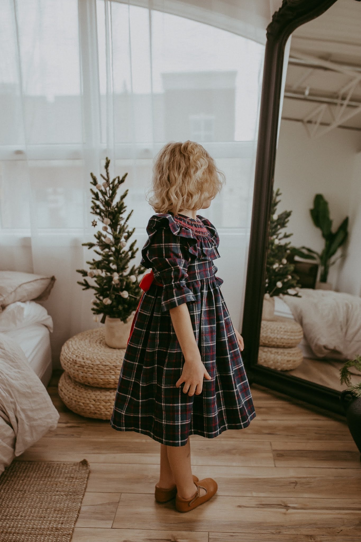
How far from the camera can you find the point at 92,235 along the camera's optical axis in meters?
2.17

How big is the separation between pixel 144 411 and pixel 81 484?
485 millimetres

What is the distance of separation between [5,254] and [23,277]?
0.29 m

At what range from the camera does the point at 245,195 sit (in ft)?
6.98

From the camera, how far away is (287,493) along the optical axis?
1357mm

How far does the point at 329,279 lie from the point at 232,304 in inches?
24.1

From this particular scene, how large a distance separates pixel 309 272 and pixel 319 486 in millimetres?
914

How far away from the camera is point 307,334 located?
6.27ft

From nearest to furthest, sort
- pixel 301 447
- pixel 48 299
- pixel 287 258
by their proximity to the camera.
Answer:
1. pixel 301 447
2. pixel 287 258
3. pixel 48 299

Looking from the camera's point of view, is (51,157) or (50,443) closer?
(50,443)

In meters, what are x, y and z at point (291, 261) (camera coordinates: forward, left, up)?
(1.92, -0.56, 0.05)

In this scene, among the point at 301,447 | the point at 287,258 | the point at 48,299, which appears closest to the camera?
the point at 301,447

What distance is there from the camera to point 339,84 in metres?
1.67

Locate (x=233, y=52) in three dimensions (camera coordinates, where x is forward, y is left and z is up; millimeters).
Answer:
(2006, -283, 1159)

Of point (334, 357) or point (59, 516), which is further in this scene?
point (334, 357)

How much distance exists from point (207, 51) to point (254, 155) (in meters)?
0.60

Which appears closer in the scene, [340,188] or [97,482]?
[97,482]

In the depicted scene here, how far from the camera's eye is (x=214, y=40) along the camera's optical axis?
2.00 metres

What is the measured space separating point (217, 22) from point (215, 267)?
1484mm

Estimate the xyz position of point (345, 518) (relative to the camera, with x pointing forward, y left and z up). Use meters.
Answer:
(1.25, -0.55, -0.82)

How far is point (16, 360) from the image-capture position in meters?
1.48

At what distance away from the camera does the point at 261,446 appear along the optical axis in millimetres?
1639

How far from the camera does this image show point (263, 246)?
1981 millimetres
